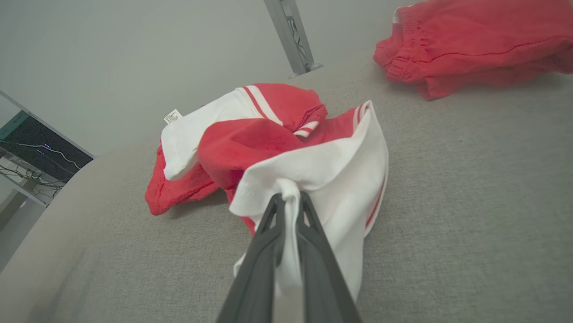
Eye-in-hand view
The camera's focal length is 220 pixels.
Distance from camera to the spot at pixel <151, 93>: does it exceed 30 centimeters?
Yes.
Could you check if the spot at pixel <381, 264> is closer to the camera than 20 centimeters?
Yes.
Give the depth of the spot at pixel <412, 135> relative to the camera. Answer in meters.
Looks like 0.199 meters.
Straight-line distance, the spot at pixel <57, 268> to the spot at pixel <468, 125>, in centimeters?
Straight line: 53.4 centimeters.
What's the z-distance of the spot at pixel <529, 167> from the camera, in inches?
Approximately 5.7 inches.
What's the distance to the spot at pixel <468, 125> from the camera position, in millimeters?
Looks like 183 millimeters.
